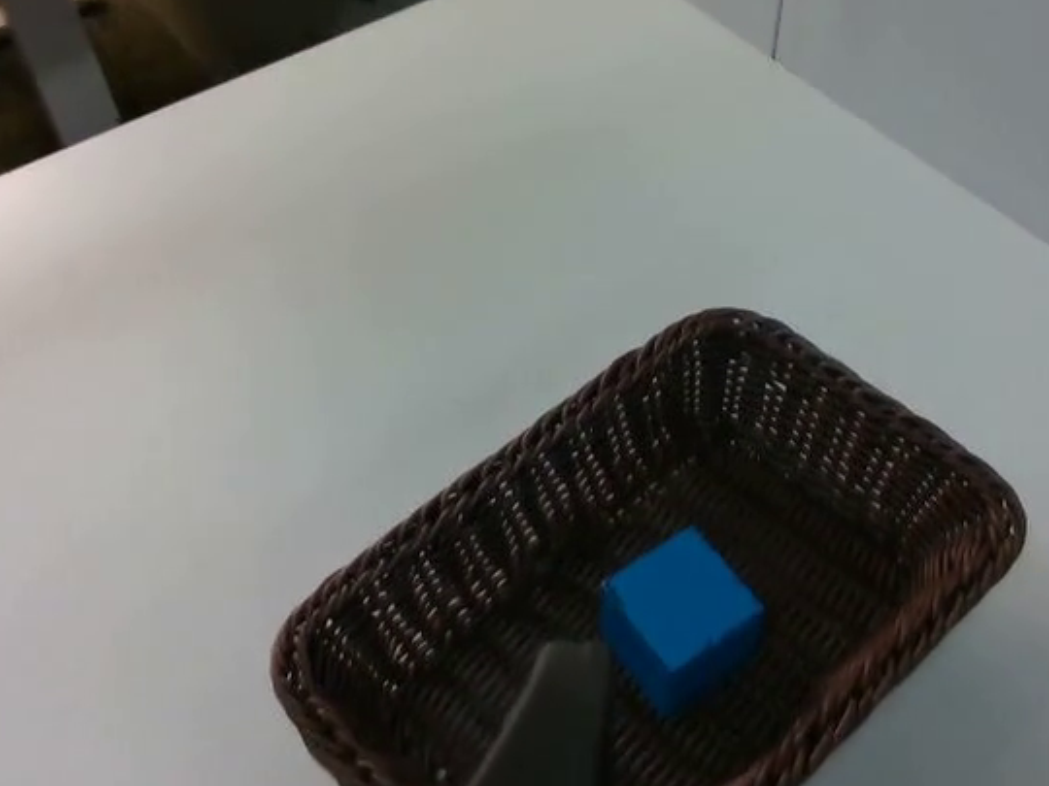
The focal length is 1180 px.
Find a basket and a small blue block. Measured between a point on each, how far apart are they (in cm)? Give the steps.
Basket: at (861, 523), depth ~ 58.1 cm
Small blue block: at (680, 620), depth ~ 48.7 cm
Difference in the image plane ~ 10.0 cm
Depth difference = 58.1 - 48.7 = 9.4 cm
Distance = sqrt(difference in the image plane**2 + depth difference**2) = sqrt(10.0**2 + 9.4**2) = 13.7 cm
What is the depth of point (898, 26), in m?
0.740
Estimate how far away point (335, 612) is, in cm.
49.0
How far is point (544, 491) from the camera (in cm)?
55.1
